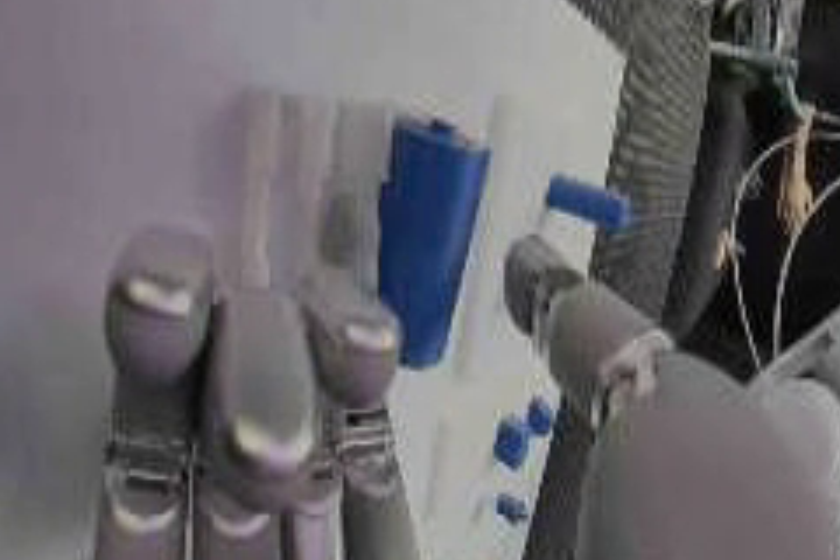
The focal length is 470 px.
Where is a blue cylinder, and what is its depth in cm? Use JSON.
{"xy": [428, 232], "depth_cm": 13.7}
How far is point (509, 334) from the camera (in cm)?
25.4
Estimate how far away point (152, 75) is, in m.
0.094
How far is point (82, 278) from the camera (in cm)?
9.4
